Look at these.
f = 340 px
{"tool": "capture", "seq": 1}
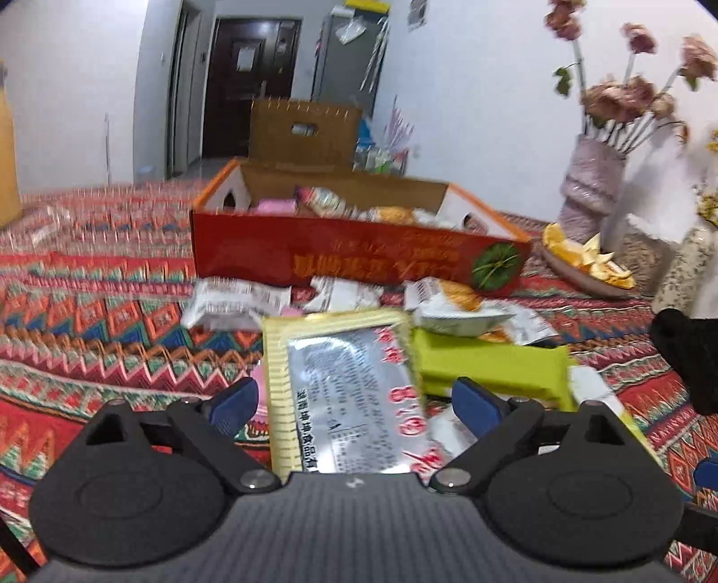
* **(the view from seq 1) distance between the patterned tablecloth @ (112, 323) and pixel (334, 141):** 1.053 m
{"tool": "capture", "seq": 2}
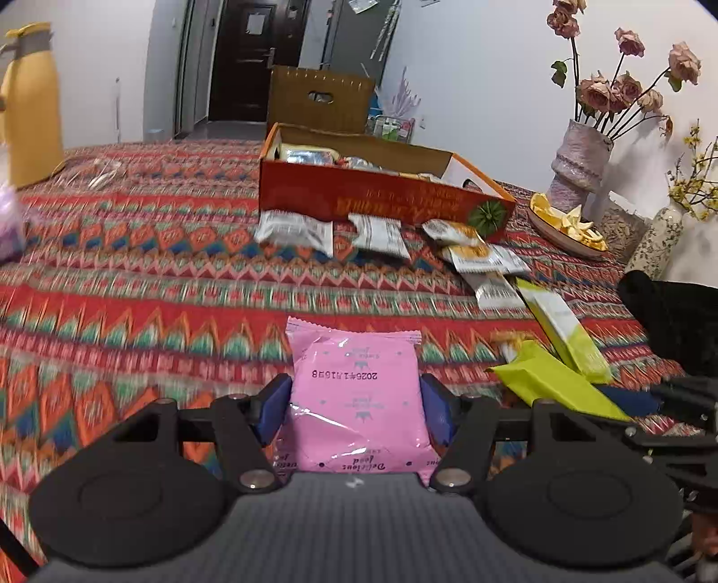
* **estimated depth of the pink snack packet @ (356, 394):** 0.135 m
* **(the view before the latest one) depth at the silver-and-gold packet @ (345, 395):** 0.159 m
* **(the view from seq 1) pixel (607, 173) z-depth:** 0.497 m
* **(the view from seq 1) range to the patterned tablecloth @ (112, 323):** 0.213 m
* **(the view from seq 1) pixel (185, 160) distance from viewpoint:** 3.419 m
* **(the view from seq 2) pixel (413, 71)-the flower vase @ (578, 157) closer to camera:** the flower vase @ (578, 157)
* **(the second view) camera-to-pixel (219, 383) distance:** 0.193 m
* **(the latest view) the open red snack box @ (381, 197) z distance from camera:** 0.374 m
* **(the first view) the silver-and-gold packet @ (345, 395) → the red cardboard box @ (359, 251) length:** 0.153 m
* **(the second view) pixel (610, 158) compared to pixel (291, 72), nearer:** pixel (610, 158)
